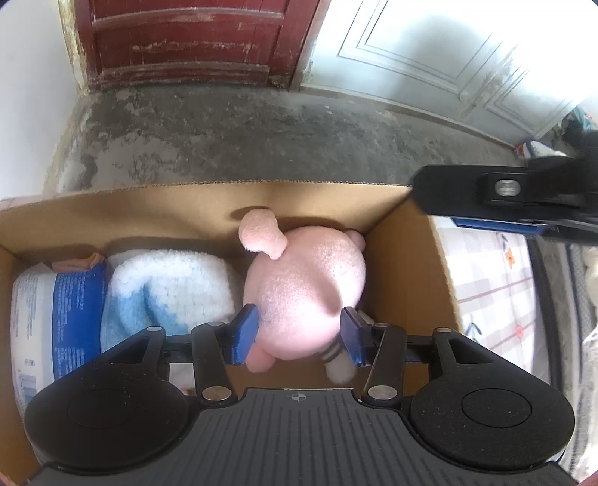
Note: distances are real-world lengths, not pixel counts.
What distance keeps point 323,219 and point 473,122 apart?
4.853ft

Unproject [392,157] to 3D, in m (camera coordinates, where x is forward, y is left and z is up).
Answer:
(0.947, -0.330, 0.331)

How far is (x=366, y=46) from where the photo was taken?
2.565 ft

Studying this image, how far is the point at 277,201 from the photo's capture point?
159 millimetres

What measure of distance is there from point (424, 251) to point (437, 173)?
95 millimetres

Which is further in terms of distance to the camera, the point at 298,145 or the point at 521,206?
the point at 298,145

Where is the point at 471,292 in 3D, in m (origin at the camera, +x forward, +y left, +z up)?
(0.300, -0.211, -0.054)

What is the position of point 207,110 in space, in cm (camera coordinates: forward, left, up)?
(79.7, 30.3, 44.8)

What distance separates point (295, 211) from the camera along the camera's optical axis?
17.2 centimetres

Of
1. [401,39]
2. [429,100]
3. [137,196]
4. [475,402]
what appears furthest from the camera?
[429,100]

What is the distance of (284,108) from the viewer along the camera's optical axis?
0.89 metres

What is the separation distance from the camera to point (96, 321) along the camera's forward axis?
0.13 meters

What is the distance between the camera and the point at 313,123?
896 mm

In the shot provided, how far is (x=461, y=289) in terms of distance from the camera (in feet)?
0.97

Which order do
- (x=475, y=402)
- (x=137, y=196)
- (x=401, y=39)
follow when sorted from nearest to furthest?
1. (x=475, y=402)
2. (x=137, y=196)
3. (x=401, y=39)

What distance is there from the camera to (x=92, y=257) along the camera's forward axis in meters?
0.15

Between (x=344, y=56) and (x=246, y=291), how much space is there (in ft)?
3.23

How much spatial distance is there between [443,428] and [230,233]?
16.1cm

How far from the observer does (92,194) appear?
0.11m

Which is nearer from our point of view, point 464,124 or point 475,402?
point 475,402

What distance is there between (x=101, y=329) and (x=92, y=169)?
0.74 meters

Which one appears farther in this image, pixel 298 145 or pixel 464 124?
pixel 464 124

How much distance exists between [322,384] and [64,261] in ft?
0.74
